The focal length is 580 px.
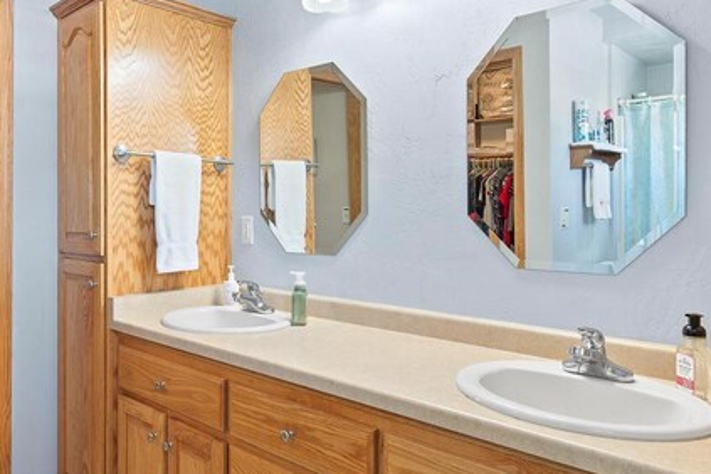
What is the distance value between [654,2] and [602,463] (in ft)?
3.52

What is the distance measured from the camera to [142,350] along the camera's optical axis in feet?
6.39

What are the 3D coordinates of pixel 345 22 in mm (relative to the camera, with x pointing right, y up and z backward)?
(-38, 765, -2049)

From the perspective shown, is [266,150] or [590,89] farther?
[266,150]

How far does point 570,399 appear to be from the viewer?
1409mm

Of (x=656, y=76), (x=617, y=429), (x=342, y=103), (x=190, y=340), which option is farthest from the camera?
(x=342, y=103)

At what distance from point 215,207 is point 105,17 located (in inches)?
33.5

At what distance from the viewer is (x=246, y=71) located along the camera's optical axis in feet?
7.93

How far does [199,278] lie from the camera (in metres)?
2.38

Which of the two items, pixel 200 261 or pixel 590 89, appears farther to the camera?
pixel 200 261

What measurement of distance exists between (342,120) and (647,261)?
3.54 feet

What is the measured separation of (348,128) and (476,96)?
503mm

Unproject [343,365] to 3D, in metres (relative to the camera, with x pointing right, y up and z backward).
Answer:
(-0.03, -0.32, -1.48)

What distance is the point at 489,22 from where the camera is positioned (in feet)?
5.56

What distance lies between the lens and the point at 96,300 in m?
2.11

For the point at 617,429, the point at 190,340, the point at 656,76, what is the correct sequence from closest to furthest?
the point at 617,429 < the point at 656,76 < the point at 190,340

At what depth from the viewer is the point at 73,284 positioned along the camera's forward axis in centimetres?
225

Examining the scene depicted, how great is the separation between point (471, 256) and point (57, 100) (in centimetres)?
179

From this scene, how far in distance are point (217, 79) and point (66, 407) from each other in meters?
1.48

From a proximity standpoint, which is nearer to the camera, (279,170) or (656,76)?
(656,76)

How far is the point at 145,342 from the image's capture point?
194cm

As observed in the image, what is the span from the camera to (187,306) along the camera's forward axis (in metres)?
2.31

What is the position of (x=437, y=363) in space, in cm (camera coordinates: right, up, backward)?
(21, -32, -152)
